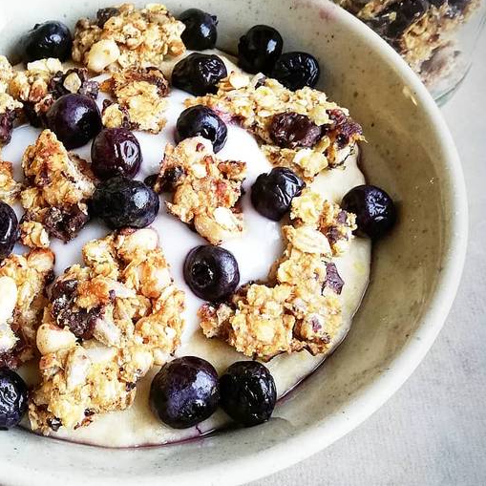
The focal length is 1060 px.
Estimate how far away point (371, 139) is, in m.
0.264
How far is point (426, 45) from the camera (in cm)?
28.1
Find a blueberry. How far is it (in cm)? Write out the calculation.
Location: (184, 392)
Opposite edges: (160, 420), (208, 363)
Span in pixels = √((208 − 160)² + (420 − 363)²) = 75 px
Actual span ≈ 1.5 cm
Depth = focal length × actual span ÷ span in pixels = 1060 × 1.5 ÷ 75 = 21.2 cm
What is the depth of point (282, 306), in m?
0.223
